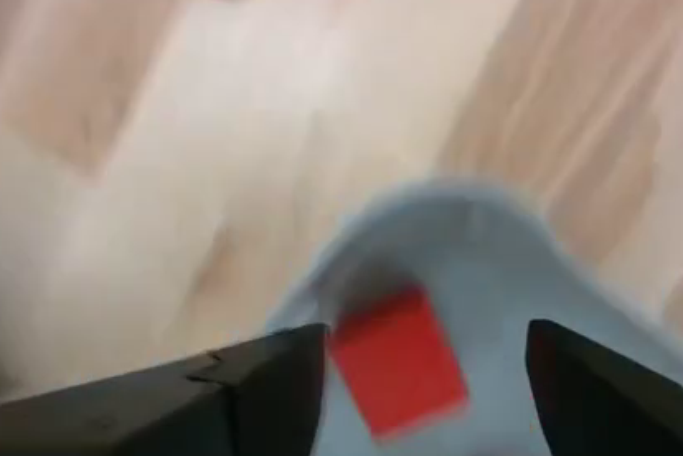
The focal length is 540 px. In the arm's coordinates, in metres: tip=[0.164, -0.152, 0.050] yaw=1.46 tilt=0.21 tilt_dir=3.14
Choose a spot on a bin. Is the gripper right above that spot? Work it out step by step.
Bin: pixel (479, 306)
Spot straight below the gripper: (415, 294)
Offset right in the picture ≈ 0.022 m
Offset up in the picture ≈ -0.008 m
Picture right, in the arm's axes = (cos(yaw), sin(yaw)) = (cos(1.46), sin(1.46)) = (0.111, 0.994)
Picture up, in the arm's axes = (-sin(yaw), cos(yaw)) = (-0.994, 0.111)
Move = offset right · picture right + offset up · picture up = 0.022 · (0.111, 0.994) + (-0.008) · (-0.994, 0.111) = (0.010, 0.021) m
Target = tip + move = (0.164, -0.152) + (0.010, 0.021) = (0.174, -0.131) m
Length of the move = √(0.010² + 0.021²) = 0.023 m
Lined up (within 0.02 m)? 0.023 ≥ 0.02, so no
